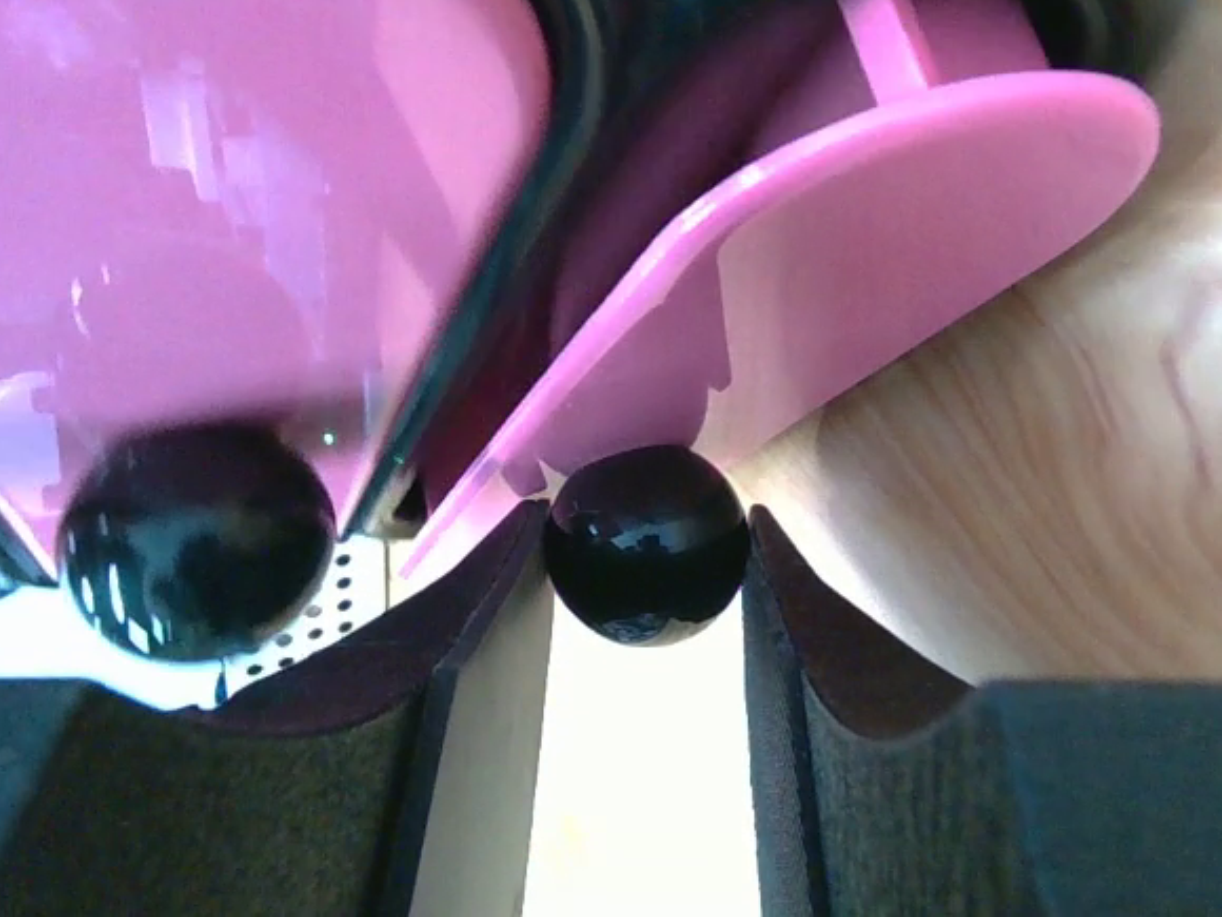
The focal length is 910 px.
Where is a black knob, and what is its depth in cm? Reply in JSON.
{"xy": [643, 536], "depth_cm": 12.1}
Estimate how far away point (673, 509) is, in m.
0.122
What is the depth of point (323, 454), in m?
0.130
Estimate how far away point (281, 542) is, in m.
0.110
